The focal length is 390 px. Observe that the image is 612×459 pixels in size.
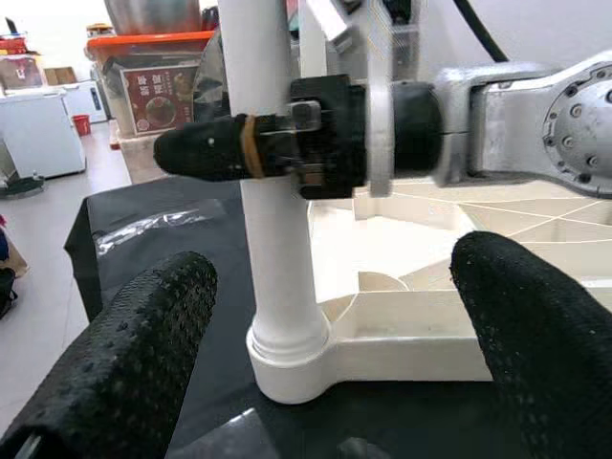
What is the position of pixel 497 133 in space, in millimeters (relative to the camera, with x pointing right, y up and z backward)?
(82, 40, -171)

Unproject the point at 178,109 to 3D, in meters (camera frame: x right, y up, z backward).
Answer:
(-0.393, 0.348, -1.173)

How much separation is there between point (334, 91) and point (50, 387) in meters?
0.154

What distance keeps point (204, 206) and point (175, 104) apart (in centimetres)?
73.1

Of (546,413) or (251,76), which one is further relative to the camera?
(251,76)

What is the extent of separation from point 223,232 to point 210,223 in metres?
0.039

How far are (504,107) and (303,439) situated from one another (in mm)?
200

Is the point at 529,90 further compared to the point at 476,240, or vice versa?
the point at 529,90

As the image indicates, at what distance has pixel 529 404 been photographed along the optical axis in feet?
0.228

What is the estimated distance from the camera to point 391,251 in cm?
38.5

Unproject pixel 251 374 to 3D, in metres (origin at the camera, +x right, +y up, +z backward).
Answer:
(-0.039, -0.103, -0.269)

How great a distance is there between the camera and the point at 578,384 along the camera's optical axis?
0.060 m

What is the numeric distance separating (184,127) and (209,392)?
0.172 m

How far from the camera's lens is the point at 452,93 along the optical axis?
17.1cm

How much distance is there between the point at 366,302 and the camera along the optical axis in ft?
0.788

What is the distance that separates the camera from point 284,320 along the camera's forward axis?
0.234 m

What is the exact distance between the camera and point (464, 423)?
0.726 feet

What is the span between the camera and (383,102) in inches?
6.71

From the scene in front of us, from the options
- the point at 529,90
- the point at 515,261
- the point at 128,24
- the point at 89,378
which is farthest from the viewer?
the point at 128,24

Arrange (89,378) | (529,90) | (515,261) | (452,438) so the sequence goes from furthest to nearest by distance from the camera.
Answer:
(452,438) > (529,90) > (515,261) > (89,378)

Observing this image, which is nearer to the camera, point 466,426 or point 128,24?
point 466,426

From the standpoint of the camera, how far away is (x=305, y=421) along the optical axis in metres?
0.232

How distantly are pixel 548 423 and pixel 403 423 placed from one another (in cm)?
18.0
